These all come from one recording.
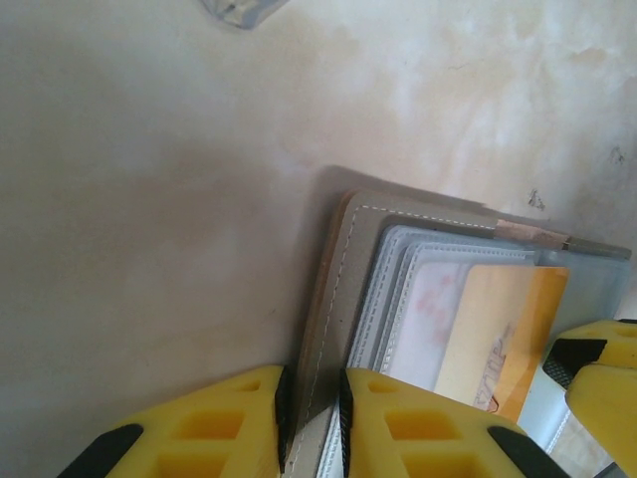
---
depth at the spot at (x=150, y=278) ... 7.1 centimetres
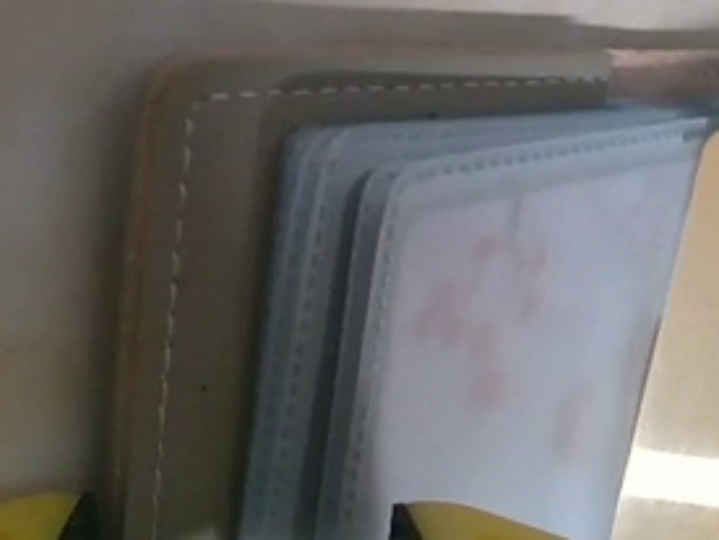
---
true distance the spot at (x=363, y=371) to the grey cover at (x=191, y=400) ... 1.6 centimetres
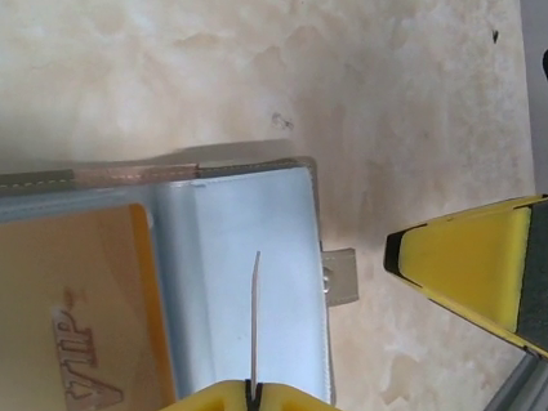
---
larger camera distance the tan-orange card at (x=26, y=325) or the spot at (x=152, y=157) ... The spot at (x=152, y=157)
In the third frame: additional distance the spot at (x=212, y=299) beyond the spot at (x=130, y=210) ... 2.1 centimetres
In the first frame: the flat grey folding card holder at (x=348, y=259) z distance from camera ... 8.8 centimetres
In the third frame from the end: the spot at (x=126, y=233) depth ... 6.6 centimetres
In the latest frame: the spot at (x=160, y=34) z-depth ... 16.5 centimetres
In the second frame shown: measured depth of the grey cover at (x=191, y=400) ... 9.3 centimetres
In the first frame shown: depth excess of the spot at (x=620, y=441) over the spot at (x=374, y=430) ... 4.5 centimetres
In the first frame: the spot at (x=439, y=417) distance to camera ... 6.9 centimetres
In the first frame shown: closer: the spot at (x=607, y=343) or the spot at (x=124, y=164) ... The spot at (x=124, y=164)
